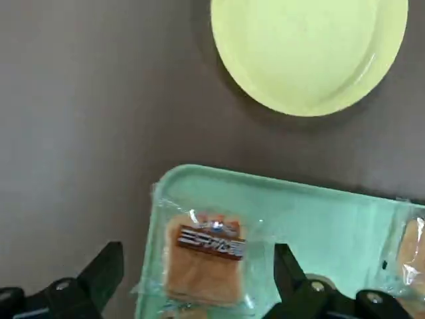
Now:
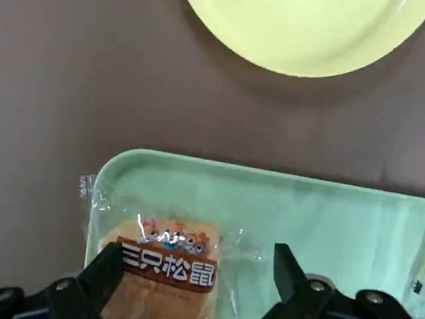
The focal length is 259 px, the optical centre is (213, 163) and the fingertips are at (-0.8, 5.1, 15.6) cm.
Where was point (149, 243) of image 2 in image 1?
[201, 228]
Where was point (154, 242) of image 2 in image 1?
[205, 227]
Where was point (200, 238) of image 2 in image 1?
[235, 225]
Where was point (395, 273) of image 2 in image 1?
[369, 257]
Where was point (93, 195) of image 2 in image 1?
[155, 197]
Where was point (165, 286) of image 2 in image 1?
[212, 256]
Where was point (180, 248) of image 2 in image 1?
[222, 232]
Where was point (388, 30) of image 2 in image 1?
[360, 83]
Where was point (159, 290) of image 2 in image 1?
[207, 258]
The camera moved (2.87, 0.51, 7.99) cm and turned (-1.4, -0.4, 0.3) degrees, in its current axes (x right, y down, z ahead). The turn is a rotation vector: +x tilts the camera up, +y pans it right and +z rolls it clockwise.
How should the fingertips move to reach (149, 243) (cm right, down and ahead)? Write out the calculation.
In image 1: (201, 228)
Lens distortion: small
Corrected for the turn = (201, 228) rotated by (1.4, 0.4, -0.3) degrees = (203, 221)
Disparity in x = 203 − 149 = 54 px
Pixels from centre = 203 − 213 = -10 px
Depth = (focal length × move right − pixels from centre × move ahead) / disparity = (259 × 2.87 − (-10) × 7.99) / 54 = (743.33 − (-79.9)) / 54 = 823.23 / 54 = 15.2 cm
Right of the camera = (x − centre x) × depth / focal length = (149 − 213) × 15.2 / 259 = -3.8 cm
Down from the camera = (y − centre y) × depth / focal length = (243 − 163) × 15.2 / 259 = 4.7 cm
From the fingertips = (right, down, depth) − fingertips = (-3.8, 4.7, 15.2) − (-0.8, 5.1, 15.6) = (-3.0, -0.4, -0.4) cm
Is that point where the fingertips would close? maybe
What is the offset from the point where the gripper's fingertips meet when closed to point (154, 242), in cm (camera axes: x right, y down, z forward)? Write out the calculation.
In image 1: (205, 227)
Lens distortion: small
Corrected for the turn = (205, 227) rotated by (1.4, 0.4, -0.3) degrees = (207, 220)
Disparity in x = 207 − 154 = 53 px
Pixels from centre = 207 − 213 = -6 px
Depth = (focal length × move right − pixels from centre × move ahead) / disparity = (259 × 2.87 − (-6) × 7.99) / 53 = (743.33 − (-47.94)) / 53 = 791.27 / 53 = 14.9 cm
Right of the camera = (x − centre x) × depth / focal length = (154 − 213) × 14.9 / 259 = -3.4 cm
Down from the camera = (y − centre y) × depth / focal length = (242 − 163) × 14.9 / 259 = 4.5 cm
From the fingertips = (right, down, depth) − fingertips = (-3.4, 4.5, 14.9) − (-0.8, 5.1, 15.6) = (-2.6, -0.6, -0.7) cm
Is that point where the fingertips would close? maybe
